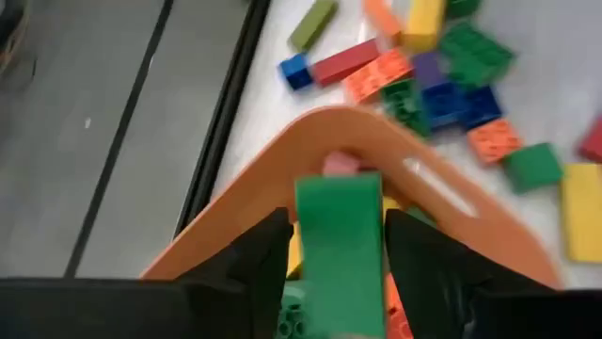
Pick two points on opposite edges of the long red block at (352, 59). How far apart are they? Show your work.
Real size ≈ 7.3 cm
Edges: (313, 78), (377, 49)
Size in pixels = sqrt((377 - 313)^2 + (78 - 49)^2) = 70 px
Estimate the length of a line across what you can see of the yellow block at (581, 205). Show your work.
Real size ≈ 7.4 cm
Edges: (581, 164), (581, 260)
Size in pixels = 260 - 164 = 96 px
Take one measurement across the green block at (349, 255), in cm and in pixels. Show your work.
Real size ≈ 2.7 cm
Edges: (304, 257), (382, 255)
Size in pixels = sqrt((382 - 304)^2 + (257 - 255)^2) = 78 px
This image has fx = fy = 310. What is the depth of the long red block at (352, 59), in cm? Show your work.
Distance = focal length * real size / size in pixels = 310 * 7.3 / 70 = 32.3 cm
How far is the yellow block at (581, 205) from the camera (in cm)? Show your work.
Distance = focal length * real size / size in pixels = 310 * 7.4 / 96 = 23.9 cm
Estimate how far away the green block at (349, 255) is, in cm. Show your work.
Distance = focal length * real size / size in pixels = 310 * 2.7 / 78 = 10.7 cm
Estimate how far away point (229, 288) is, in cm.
5.7
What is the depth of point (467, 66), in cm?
27.1
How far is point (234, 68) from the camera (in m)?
0.37
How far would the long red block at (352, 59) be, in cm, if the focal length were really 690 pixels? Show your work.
Distance = focal length * real size / size in pixels = 690 * 7.3 / 70 = 72.0 cm
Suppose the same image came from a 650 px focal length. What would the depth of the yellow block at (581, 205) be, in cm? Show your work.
Distance = focal length * real size / size in pixels = 650 * 7.4 / 96 = 50.1 cm
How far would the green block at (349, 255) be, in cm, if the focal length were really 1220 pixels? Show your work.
Distance = focal length * real size / size in pixels = 1220 * 2.7 / 78 = 42.2 cm
